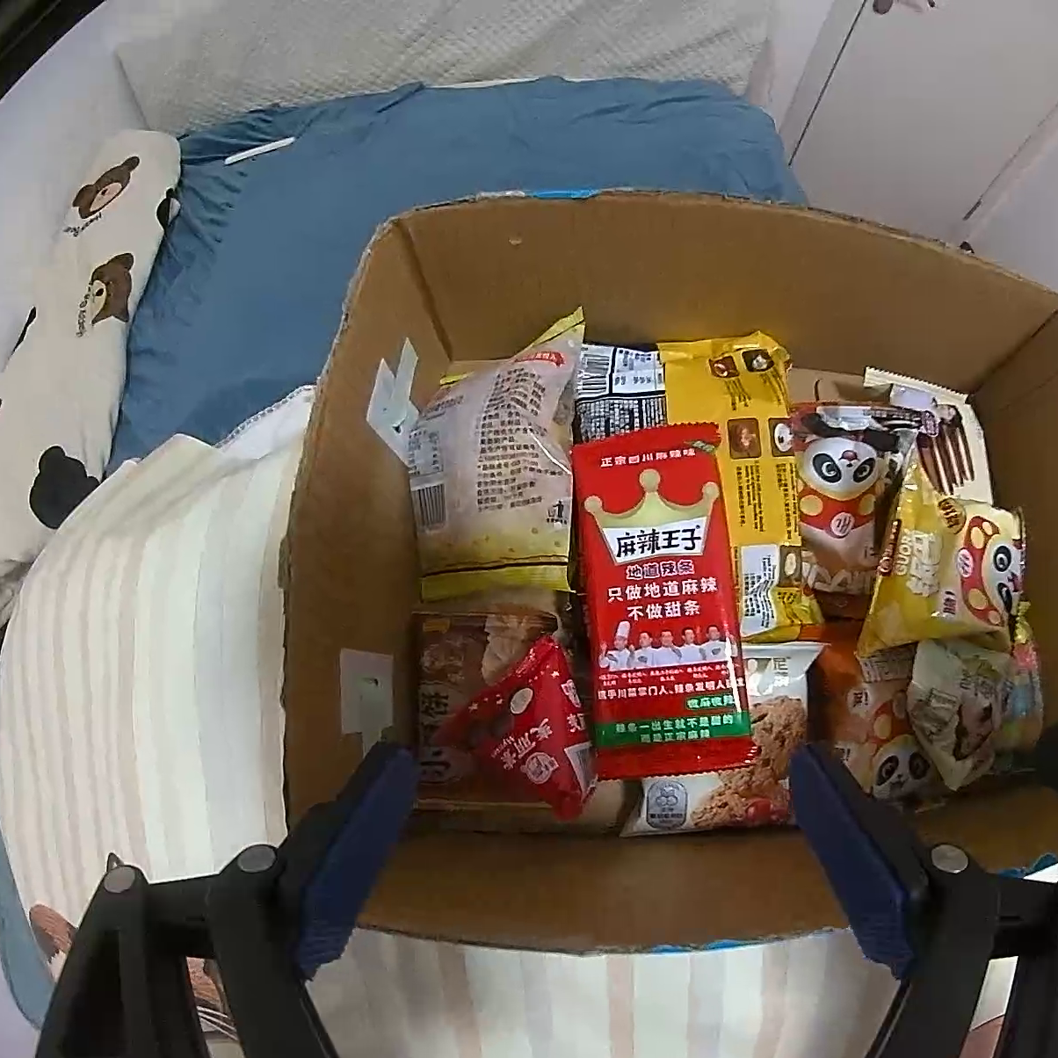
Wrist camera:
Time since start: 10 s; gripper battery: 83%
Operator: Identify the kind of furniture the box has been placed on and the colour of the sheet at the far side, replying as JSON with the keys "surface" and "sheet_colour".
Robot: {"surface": "bed", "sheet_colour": "blue"}
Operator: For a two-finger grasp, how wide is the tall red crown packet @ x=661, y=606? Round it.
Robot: 6 cm
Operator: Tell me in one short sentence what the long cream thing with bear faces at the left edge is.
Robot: It looks like a pillow or folded bedding printed with cartoon bears.
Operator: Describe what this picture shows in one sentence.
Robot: A gripper with dark blue pads reaches over an open cardboard box of colourful packaged snacks, with bedding around it.
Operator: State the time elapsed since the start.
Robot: 10 s
